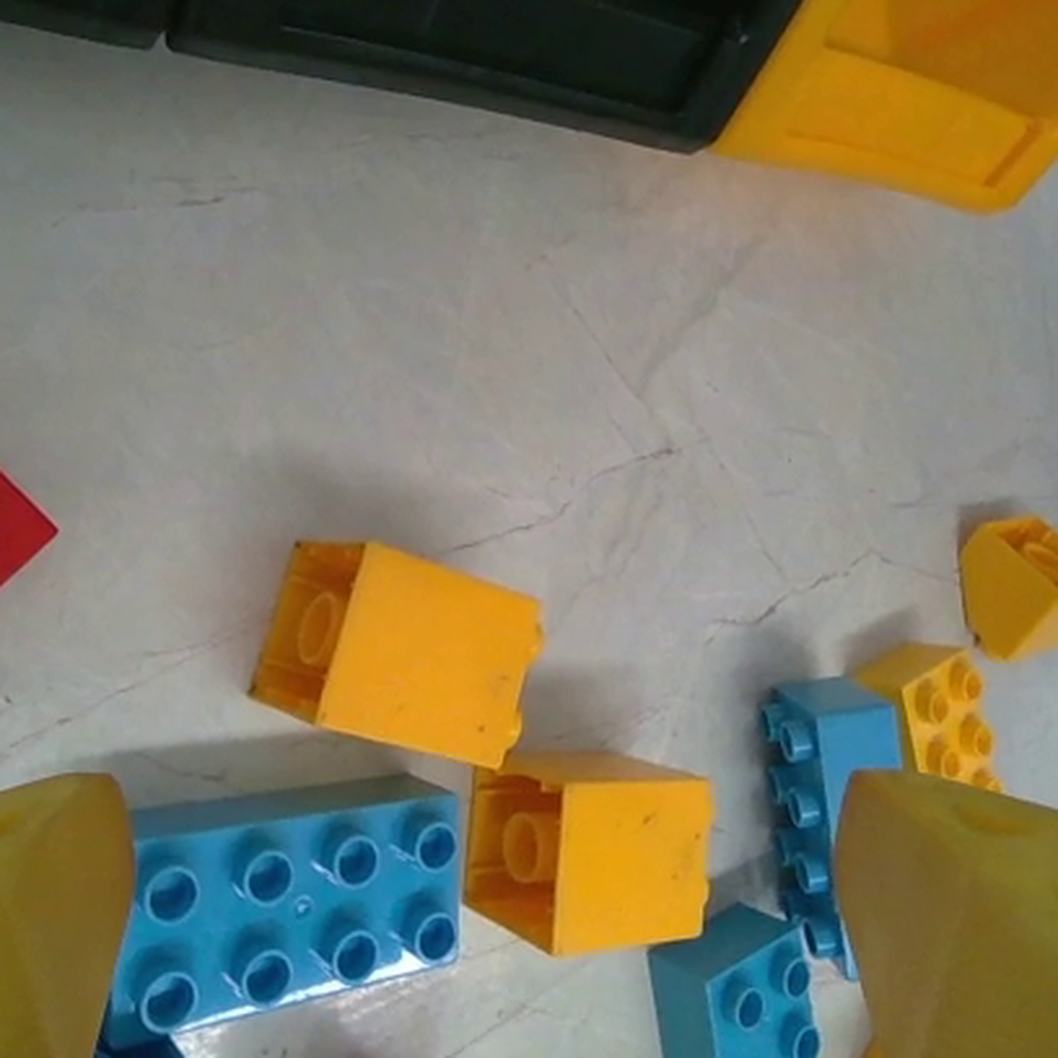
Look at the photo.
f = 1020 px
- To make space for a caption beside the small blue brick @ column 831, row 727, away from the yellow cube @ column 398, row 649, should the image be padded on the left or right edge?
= right
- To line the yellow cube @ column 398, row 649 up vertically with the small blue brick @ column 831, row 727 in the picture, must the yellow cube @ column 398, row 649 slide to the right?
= yes
